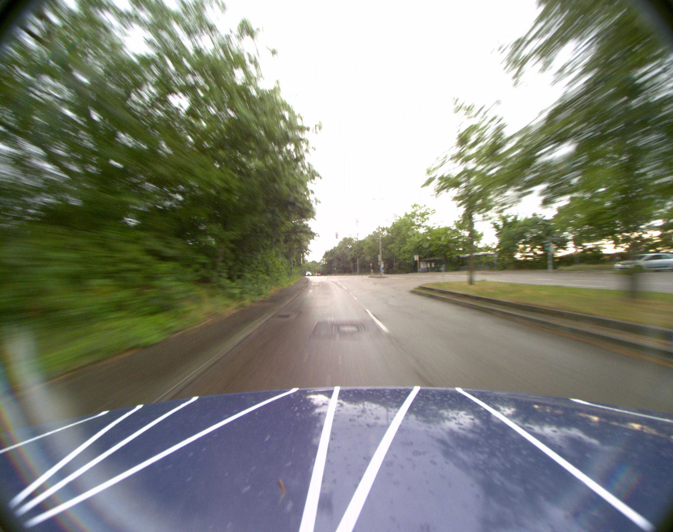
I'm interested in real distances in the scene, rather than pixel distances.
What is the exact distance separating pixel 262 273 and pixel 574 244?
37952 mm

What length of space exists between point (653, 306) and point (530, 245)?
3021 cm

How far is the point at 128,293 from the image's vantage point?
5.16m

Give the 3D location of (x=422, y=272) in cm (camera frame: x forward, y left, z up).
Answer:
(4780, -1711, -70)

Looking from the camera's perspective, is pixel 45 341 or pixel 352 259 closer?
pixel 45 341

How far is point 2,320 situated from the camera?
3282mm

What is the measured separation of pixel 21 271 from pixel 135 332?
1.95 metres

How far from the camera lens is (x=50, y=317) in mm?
3573

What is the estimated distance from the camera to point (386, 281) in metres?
28.3

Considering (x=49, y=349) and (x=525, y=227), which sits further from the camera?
(x=525, y=227)

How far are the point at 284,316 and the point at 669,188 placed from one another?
9.43 metres

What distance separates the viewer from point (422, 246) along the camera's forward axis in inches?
1867

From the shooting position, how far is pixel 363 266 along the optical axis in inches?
2866

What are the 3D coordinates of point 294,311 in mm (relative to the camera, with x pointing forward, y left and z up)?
(9454, 1746, -1728)

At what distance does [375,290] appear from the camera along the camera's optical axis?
18.4m

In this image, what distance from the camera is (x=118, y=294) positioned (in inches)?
214

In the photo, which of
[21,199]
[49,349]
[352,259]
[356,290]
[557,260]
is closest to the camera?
[49,349]

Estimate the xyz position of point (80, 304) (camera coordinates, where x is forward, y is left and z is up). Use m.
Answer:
(4.30, 4.68, -0.66)

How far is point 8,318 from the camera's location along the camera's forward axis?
3534 mm

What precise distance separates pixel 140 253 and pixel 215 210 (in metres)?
2.87

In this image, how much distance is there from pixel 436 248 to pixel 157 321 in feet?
143

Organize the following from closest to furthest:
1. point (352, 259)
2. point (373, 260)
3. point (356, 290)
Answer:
point (356, 290)
point (373, 260)
point (352, 259)
